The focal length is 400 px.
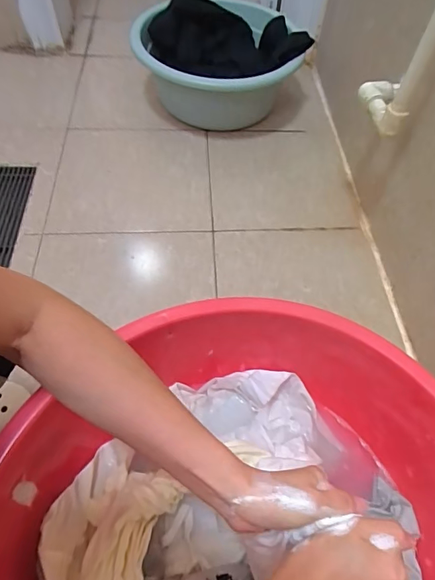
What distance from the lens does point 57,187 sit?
841 mm

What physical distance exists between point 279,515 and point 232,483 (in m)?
0.04

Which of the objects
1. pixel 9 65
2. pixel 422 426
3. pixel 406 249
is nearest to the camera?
pixel 422 426

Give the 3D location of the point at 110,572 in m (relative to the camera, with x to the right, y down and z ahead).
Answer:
(-0.100, 0.266, 0.397)

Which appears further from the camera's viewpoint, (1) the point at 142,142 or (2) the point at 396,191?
(1) the point at 142,142

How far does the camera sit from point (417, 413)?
44.3 centimetres

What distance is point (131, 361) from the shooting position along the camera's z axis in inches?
14.12

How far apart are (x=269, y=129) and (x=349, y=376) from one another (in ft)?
2.25

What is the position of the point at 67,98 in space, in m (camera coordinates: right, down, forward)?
(-0.375, -0.483, 1.032)

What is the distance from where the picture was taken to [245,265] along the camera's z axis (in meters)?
0.77

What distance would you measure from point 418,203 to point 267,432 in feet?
1.42

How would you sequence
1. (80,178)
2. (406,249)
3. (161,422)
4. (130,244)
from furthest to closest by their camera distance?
1. (80,178)
2. (130,244)
3. (406,249)
4. (161,422)

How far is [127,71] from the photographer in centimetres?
107.2

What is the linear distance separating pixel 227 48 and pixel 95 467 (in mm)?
873

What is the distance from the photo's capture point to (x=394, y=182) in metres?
0.71

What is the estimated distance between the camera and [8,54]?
1.08 metres

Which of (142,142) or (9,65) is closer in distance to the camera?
(142,142)

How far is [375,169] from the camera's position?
30.74 inches

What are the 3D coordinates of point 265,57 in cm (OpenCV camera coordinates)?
(10.9, -52.5, 89.1)

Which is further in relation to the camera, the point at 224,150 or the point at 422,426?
the point at 224,150

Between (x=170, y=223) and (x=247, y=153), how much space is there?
255 mm

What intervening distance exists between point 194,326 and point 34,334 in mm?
183

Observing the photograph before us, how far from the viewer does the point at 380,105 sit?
614mm
